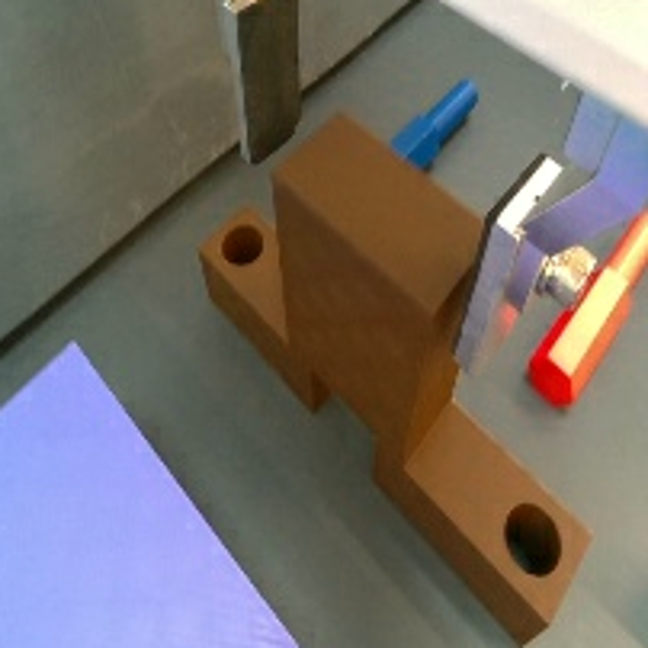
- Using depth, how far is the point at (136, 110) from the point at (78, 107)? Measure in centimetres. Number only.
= 2.8
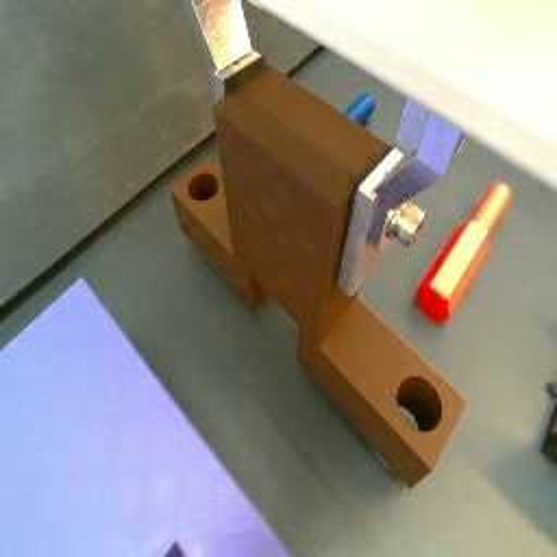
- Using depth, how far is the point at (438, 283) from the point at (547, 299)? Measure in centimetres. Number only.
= 8.3
